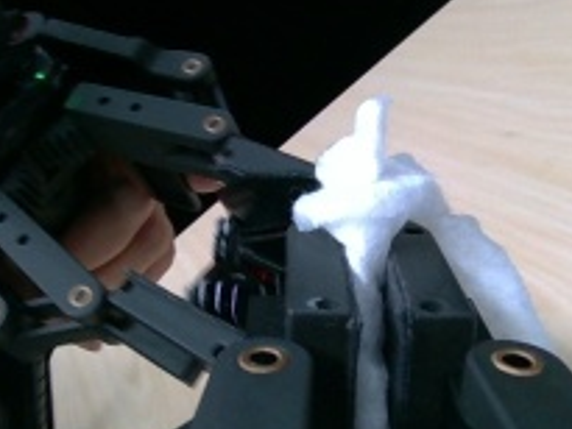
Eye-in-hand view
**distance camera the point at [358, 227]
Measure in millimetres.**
96 mm

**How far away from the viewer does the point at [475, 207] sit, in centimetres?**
33.1 cm

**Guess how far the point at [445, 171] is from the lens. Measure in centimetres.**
37.5 cm

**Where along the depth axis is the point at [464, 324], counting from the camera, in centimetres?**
7.2 cm

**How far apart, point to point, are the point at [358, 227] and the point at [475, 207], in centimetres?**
25.3 cm

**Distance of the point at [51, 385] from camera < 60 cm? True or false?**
True

